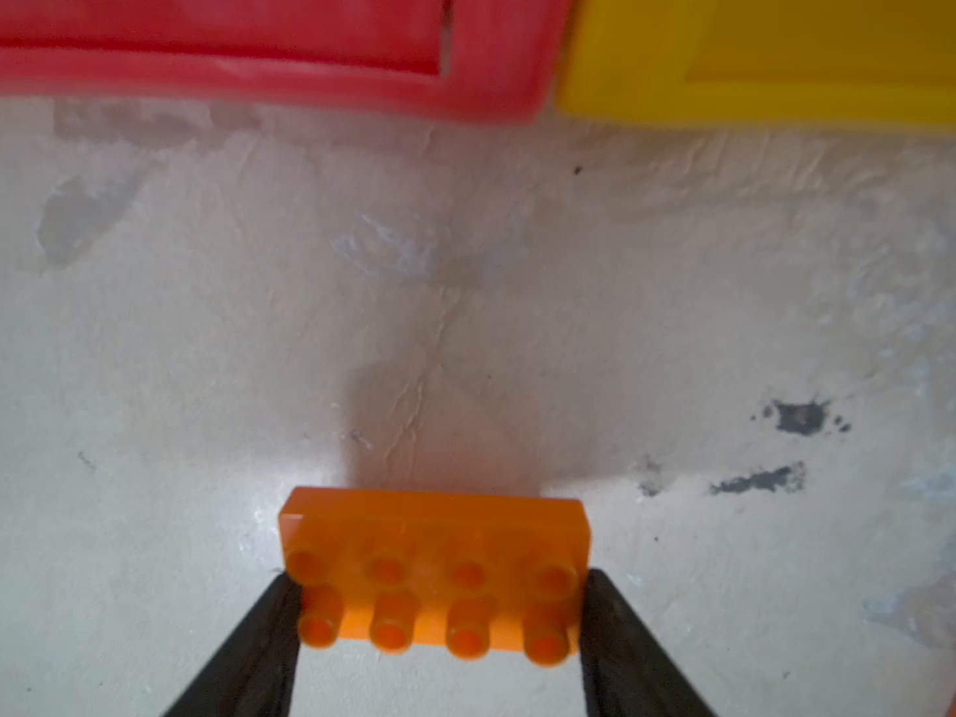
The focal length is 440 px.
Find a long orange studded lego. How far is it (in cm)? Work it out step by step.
Location: (459, 571)
Opposite edges: (285, 568), (582, 584)
Size in pixels = √((582 - 285)² + (584 - 568)²) = 297 px
Real size ≈ 6.0 cm
Distance from the camera = focal length × real size / size in pixels = 440 × 6.0 / 297 = 8.9 cm
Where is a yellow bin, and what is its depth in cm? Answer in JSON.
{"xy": [925, 48], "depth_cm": 5.8}
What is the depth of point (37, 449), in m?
0.124
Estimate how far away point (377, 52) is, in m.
0.064
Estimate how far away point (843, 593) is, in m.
0.123
